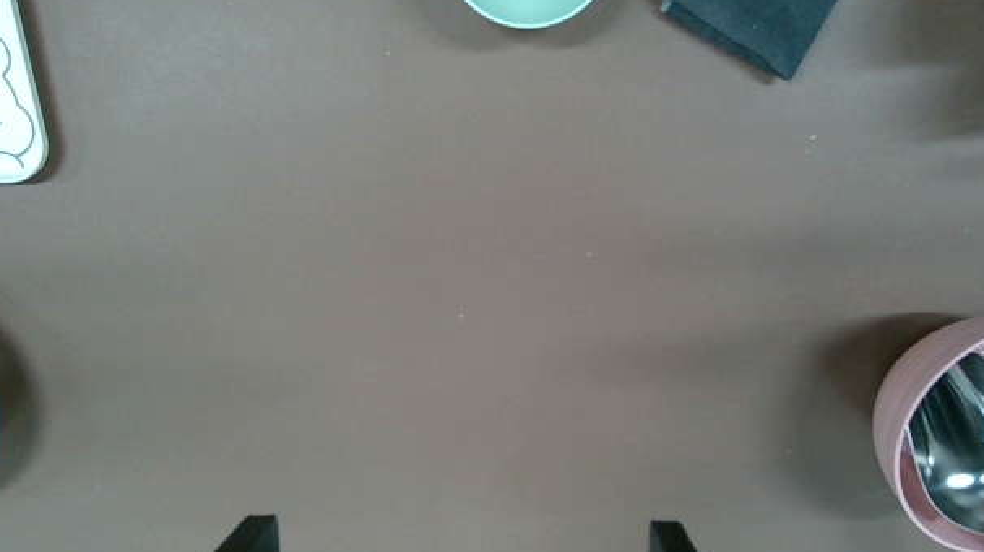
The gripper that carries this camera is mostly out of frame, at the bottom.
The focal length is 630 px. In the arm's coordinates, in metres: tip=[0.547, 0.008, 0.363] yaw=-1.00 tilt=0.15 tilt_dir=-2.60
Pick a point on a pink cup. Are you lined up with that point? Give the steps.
Pink cup: at (926, 361)
Spot straight below the gripper: (494, 263)
Error right in the image ≈ 0.324 m
Error up in the image ≈ -0.065 m
Image right, in the arm's axes = (cos(yaw), sin(yaw)) = (cos(-1.00), sin(-1.00)) = (0.540, -0.841)
Image up, in the arm's axes = (-sin(yaw), cos(yaw)) = (0.841, 0.540)
Move = error right * image right + error up * image up = 0.324 * (0.540, -0.841) + (-0.065) * (0.841, 0.540) = (0.120, -0.308) m
New position = tip + move = (0.547, 0.008) + (0.120, -0.308) = (0.667, -0.300) m
Length of the move = sqrt(0.120^2 + (-0.308)^2) = 0.331 m
Lined up (within 0.02 m)? 0.331 >= 0.02, so no
